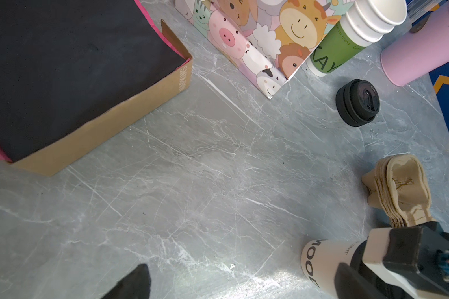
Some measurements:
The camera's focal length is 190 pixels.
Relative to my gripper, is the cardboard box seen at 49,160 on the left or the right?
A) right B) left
B
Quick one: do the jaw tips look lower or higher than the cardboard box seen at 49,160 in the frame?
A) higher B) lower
B
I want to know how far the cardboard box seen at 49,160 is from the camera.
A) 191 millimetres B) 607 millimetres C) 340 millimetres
A
